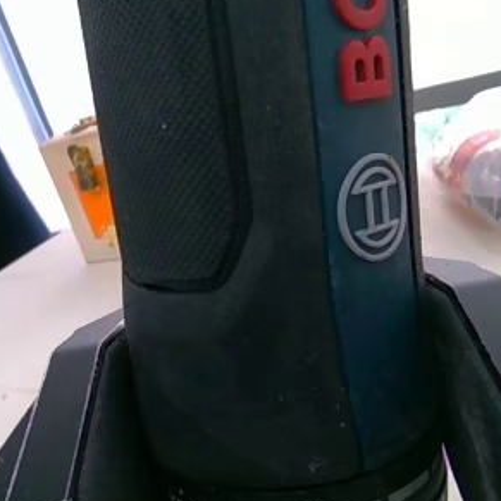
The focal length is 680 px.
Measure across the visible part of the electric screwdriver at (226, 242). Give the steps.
Real size ≈ 3.2 cm
Edges: (122, 255), (418, 221)
Size in pixels = √((418 − 122)² + (255 − 221)²) = 298 px
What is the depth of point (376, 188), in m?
0.068
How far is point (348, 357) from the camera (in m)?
0.069
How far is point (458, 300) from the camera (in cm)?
7.5
